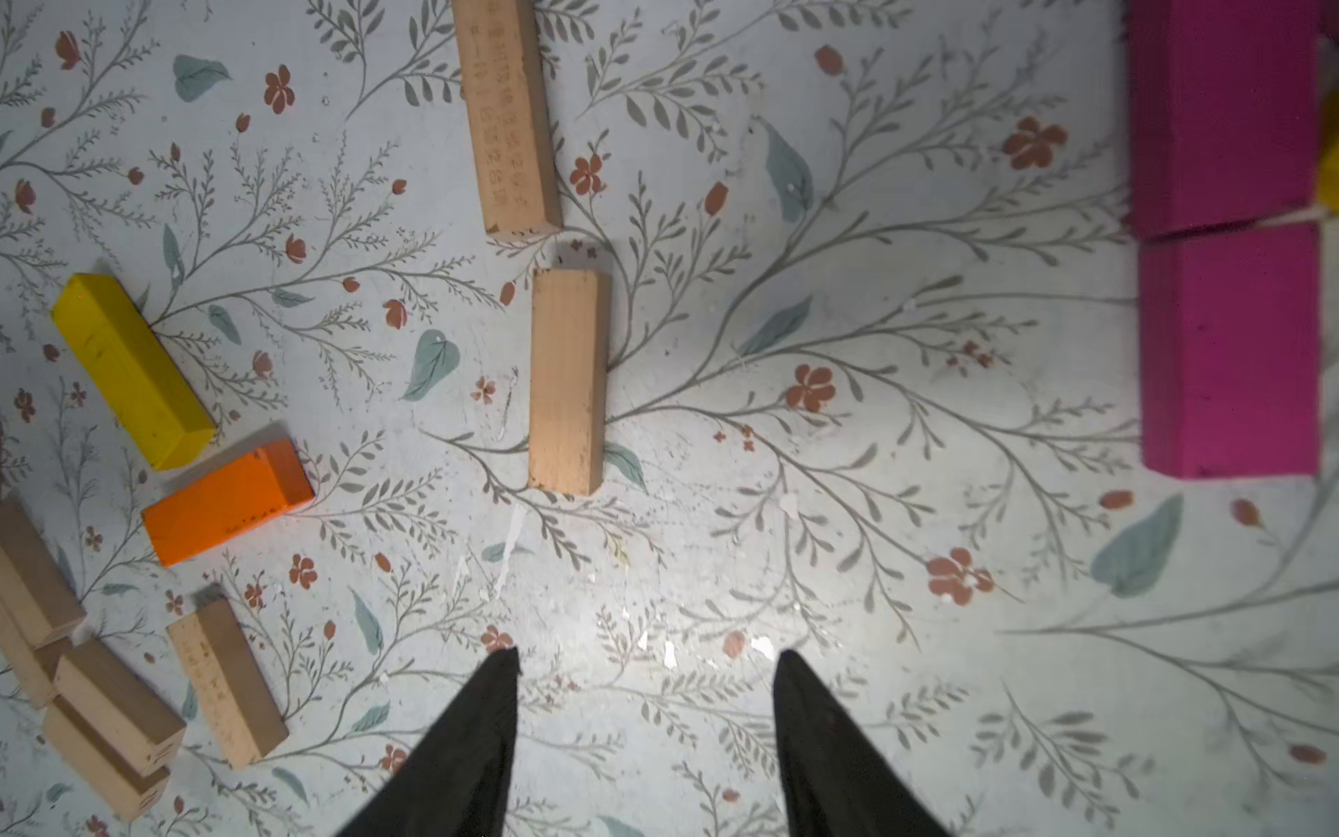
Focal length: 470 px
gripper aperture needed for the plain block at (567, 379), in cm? Looks like 2.7 cm.
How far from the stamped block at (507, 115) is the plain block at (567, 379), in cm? Around 8.6 cm.
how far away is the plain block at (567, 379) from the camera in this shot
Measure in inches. Roughly 6.6 in from the viewpoint.
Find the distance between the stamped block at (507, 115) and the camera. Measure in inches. Approximately 6.3 in.
